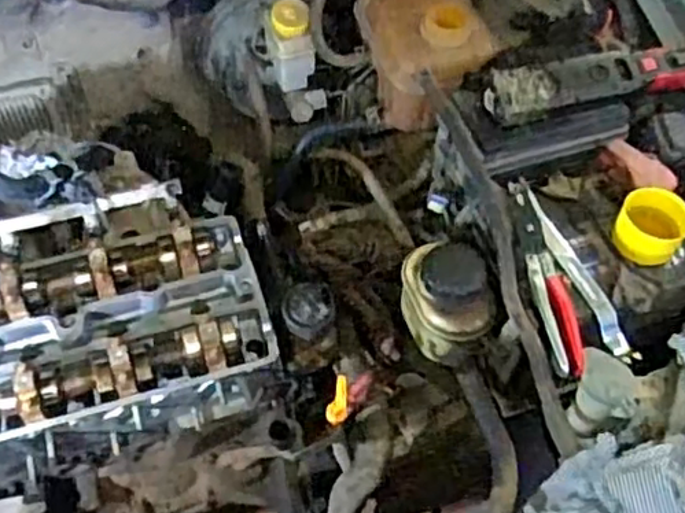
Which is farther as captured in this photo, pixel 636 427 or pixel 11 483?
pixel 11 483

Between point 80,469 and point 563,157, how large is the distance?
69.1cm

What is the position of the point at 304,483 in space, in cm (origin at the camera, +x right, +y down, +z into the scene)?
(-5.0, 29.1, 103.1)

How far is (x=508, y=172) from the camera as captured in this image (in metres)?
0.90

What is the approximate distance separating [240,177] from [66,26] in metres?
0.31

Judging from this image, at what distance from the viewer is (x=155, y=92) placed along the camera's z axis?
1145mm

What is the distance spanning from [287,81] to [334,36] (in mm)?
85

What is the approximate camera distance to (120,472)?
1.01m

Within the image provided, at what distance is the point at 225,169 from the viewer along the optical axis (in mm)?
997

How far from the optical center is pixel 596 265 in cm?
85.3

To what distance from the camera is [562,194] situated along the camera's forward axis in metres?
0.92

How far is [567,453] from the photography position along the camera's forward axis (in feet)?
2.65

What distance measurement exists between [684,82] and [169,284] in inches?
25.25

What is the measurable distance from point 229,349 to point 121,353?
0.367 ft

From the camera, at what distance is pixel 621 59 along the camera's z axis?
0.90 meters

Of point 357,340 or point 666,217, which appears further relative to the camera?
point 357,340

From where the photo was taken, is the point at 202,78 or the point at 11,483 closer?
the point at 11,483

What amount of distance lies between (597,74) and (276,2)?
0.40m

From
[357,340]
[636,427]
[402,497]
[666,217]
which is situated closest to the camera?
[636,427]

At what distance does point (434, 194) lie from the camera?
0.97 metres

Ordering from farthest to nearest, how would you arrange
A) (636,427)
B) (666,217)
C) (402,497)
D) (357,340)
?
(402,497)
(357,340)
(666,217)
(636,427)

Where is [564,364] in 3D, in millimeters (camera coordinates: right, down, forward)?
(215, 104, 777)

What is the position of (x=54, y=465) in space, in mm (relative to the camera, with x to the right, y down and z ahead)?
(-337, 244, 932)
